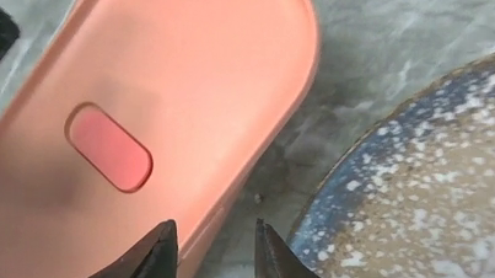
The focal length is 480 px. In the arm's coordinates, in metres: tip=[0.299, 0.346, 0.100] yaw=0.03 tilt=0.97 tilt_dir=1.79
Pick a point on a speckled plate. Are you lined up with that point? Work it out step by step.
Speckled plate: pixel (471, 207)
Where the gripper would land if lowered straight down: (271, 225)
Gap right in the picture ≈ 0.086 m
Gap up in the picture ≈ 0.008 m
Picture right, in the arm's axes = (cos(yaw), sin(yaw)) = (cos(0.03), sin(0.03)) = (1.000, 0.030)
Picture up, in the arm's axes = (-sin(yaw), cos(yaw)) = (-0.030, 1.000)
Move = gap right × picture right + gap up × picture up = 0.086 × (1.000, 0.030) + 0.008 × (-0.030, 1.000) = (0.086, 0.011) m
New position = tip + move = (0.299, 0.346) + (0.086, 0.011) = (0.385, 0.357) m
Distance to move = √(0.086² + 0.011²) = 0.087 m
Lined up (within 0.02 m)? 0.087 ≥ 0.02, so no
